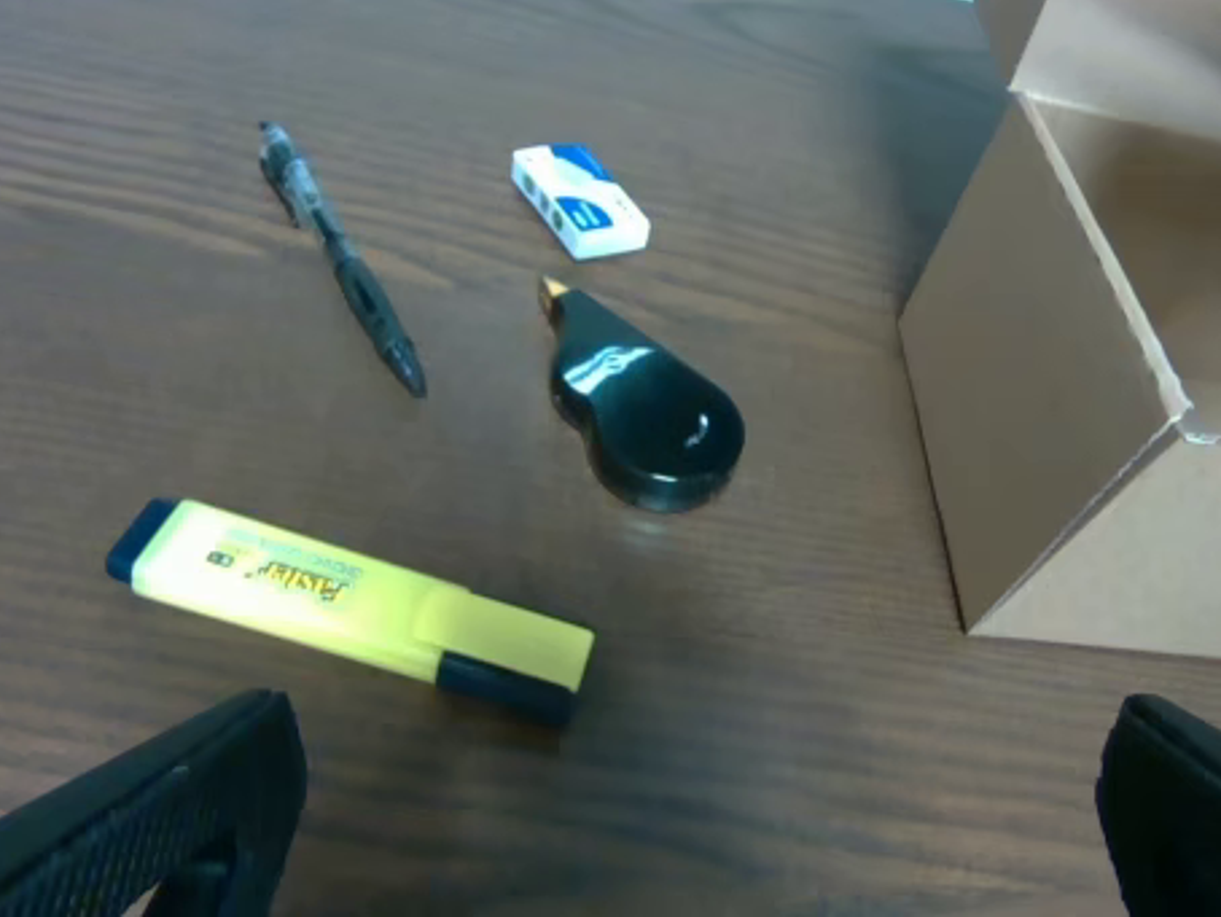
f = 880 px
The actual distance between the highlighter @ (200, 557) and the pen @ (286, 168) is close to 0.162 m.
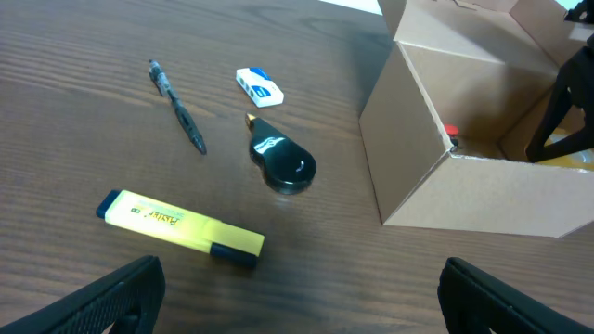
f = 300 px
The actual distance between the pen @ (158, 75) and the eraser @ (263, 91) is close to 0.108 m.
